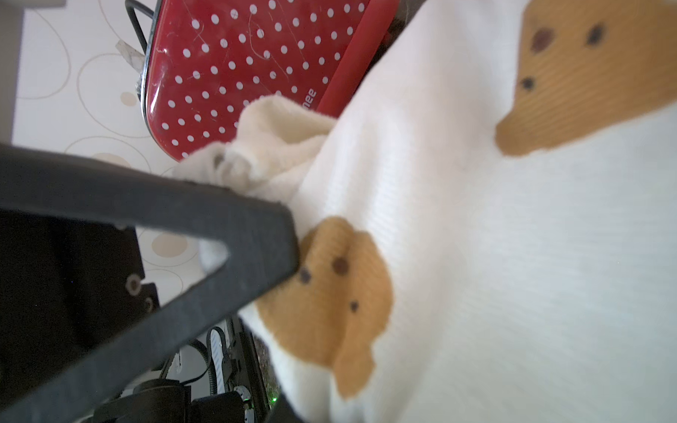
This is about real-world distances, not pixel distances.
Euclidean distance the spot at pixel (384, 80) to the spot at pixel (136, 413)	33.3 cm
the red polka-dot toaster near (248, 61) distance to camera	23.7 cm
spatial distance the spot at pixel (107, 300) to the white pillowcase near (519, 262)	10.9 cm
